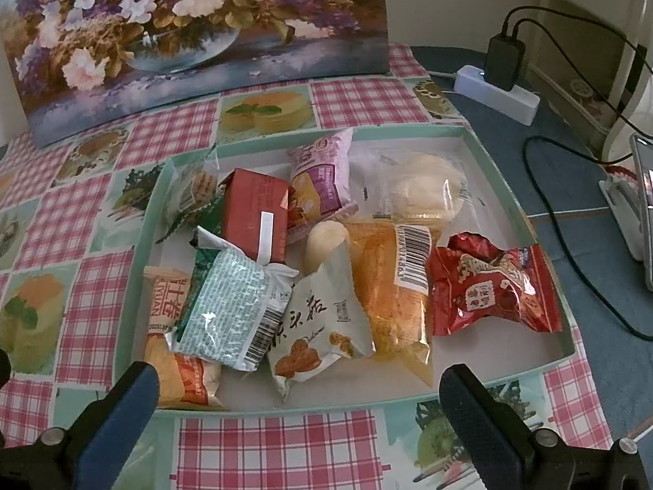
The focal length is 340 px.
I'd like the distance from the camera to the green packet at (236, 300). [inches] About 7.0 inches.
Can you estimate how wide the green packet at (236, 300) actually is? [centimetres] About 5.3 centimetres.
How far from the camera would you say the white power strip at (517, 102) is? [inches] About 12.4 inches.
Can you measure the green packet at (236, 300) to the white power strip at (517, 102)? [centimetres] About 40.0 centimetres.
